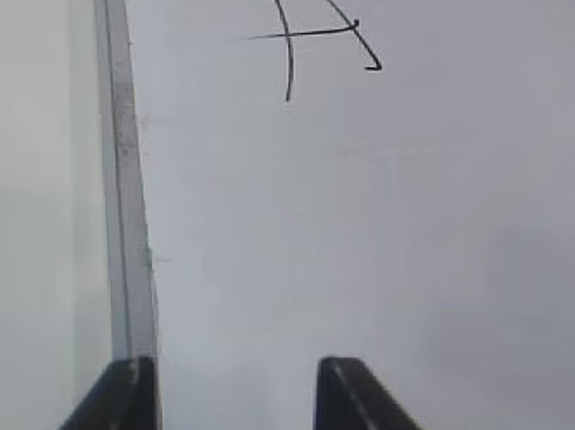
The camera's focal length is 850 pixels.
depth order the spot at pixel (130, 330) vs the spot at pixel (130, 49) - farther: The spot at pixel (130, 49).
distance camera to the spot at pixel (339, 270): 381 mm.
the spot at pixel (157, 9) z-depth: 477 mm.
the spot at pixel (230, 40) distance to camera: 466 mm.
the spot at pixel (249, 422) distance from viewpoint: 334 mm.
range to the spot at pixel (56, 415): 329 mm.
the spot at pixel (230, 40) distance from the spot at pixel (249, 422): 221 mm.
